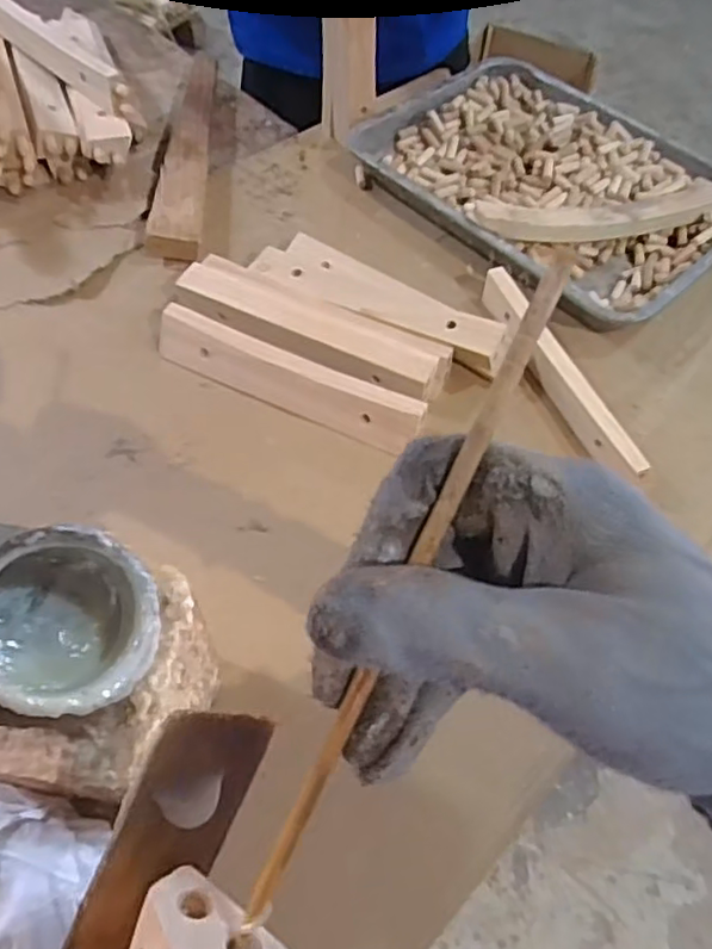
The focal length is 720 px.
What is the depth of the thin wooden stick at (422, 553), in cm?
17.1
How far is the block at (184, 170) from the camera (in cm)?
80.3
